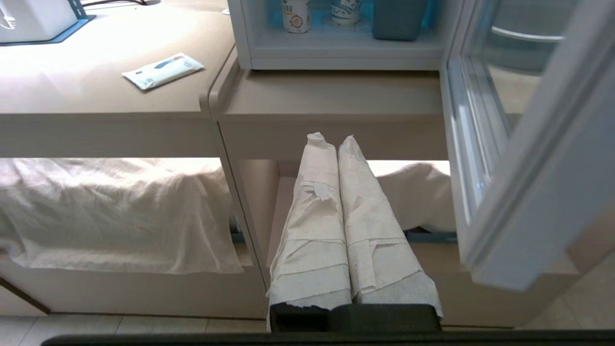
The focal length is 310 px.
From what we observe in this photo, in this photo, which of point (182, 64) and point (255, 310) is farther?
point (255, 310)

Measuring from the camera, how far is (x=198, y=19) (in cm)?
81.0

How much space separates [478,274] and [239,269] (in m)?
0.71

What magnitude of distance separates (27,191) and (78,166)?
149mm

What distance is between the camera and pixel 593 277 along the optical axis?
120.8 centimetres

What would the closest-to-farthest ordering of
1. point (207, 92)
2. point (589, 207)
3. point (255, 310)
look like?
1. point (589, 207)
2. point (207, 92)
3. point (255, 310)

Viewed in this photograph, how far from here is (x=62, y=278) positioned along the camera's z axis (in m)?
0.95

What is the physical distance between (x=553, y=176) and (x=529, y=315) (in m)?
1.11

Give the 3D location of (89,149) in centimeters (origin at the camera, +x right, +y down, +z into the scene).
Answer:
(-39.5, -4.3, 56.2)

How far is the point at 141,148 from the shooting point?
1.824 ft

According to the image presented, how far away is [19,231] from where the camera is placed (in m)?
0.89

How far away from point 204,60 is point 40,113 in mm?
287

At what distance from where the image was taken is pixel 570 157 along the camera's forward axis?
0.535 feet

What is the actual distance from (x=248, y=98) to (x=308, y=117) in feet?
0.36

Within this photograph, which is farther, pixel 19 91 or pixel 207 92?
pixel 19 91

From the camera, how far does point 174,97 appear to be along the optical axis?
525 millimetres

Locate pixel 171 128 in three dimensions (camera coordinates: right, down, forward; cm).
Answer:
(-22.7, -7.5, 52.1)

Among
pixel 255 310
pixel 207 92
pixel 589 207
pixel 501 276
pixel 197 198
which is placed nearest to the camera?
pixel 589 207

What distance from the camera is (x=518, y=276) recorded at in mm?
239

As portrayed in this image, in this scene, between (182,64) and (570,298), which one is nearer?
(182,64)

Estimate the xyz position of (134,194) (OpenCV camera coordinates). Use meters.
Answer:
(-0.457, 0.054, 0.823)

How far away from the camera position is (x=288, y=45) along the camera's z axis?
0.54 meters

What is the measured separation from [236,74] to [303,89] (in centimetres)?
13.0
